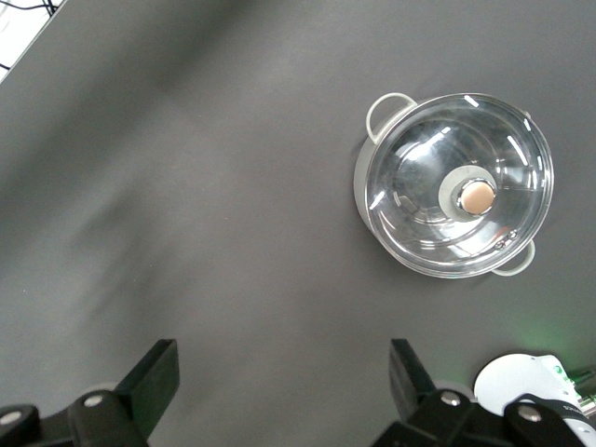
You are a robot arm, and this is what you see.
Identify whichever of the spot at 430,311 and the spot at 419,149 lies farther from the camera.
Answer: spot at 430,311
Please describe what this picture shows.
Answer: The picture shows a light-coloured pot with two handles and a transparent lid on a plain grey surface, with black gripper fingers along the bottom edge and a partly visible white object at the lower right.
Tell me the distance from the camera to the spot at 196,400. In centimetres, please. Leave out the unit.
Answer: 70.2
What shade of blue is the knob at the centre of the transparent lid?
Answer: The knob is not blue; it is a light tan colour.
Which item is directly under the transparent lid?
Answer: Pot
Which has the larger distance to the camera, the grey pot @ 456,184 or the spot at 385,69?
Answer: spot at 385,69
